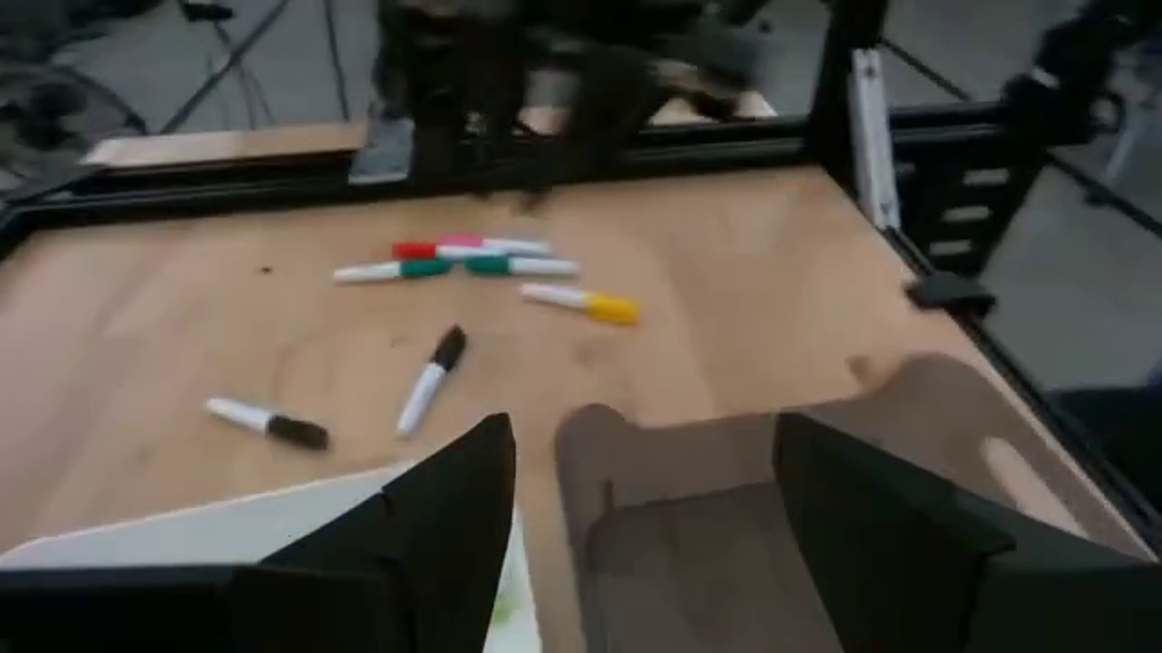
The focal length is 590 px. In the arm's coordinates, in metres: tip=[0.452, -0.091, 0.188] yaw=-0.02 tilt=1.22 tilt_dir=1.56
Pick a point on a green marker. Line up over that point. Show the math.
Green marker: pixel (402, 269)
Where the gripper would land: below the image
Gap right in the image ≈ -0.154 m
Gap up in the image ≈ 0.303 m
Image right, in the arm's axes = (cos(yaw), sin(yaw)) = (cos(-0.02), sin(-0.02)) = (1.000, -0.020)
Image up, in the arm's axes = (-sin(yaw), cos(yaw)) = (0.020, 1.000)
Move = gap right × image right + gap up × image up = -0.154 × (1.000, -0.020) + 0.303 × (0.020, 1.000) = (-0.148, 0.306) m
Target = tip + move = (0.452, -0.091) + (-0.148, 0.306) = (0.304, 0.215) m
Length of the move = √((-0.148)² + 0.306²) = 0.340 m
Lined up before the move (within 0.02 m)? 0.340 ≥ 0.02, so no
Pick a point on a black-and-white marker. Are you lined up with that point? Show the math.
Black-and-white marker: pixel (296, 432)
Where the gripper would land: below the image
Gap right in the image ≈ -0.180 m
Gap up in the image ≈ 0.148 m
Image right, in the arm's axes = (cos(yaw), sin(yaw)) = (cos(-0.02), sin(-0.02)) = (1.000, -0.020)
Image up, in the arm's axes = (-sin(yaw), cos(yaw)) = (0.020, 1.000)
Move = gap right × image right + gap up × image up = -0.180 × (1.000, -0.020) + 0.148 × (0.020, 1.000) = (-0.177, 0.152) m
Target = tip + move = (0.452, -0.091) + (-0.177, 0.152) = (0.275, 0.061) m
Length of the move = √((-0.177)² + 0.152²) = 0.233 m
Lined up (within 0.02 m)? 0.233 ≥ 0.02, so no
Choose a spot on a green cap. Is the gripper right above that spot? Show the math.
Green cap: pixel (491, 265)
Where the gripper would land: below the image
Gap right in the image ≈ -0.086 m
Gap up in the image ≈ 0.303 m
Image right, in the arm's axes = (cos(yaw), sin(yaw)) = (cos(-0.02), sin(-0.02)) = (1.000, -0.020)
Image up, in the arm's axes = (-sin(yaw), cos(yaw)) = (0.020, 1.000)
Move = gap right × image right + gap up × image up = -0.086 × (1.000, -0.020) + 0.303 × (0.020, 1.000) = (-0.080, 0.305) m
Target = tip + move = (0.452, -0.091) + (-0.080, 0.305) = (0.372, 0.214) m
Length of the move = √((-0.080)² + 0.305²) = 0.315 m
Lined up (within 0.02 m)? 0.315 ≥ 0.02, so no
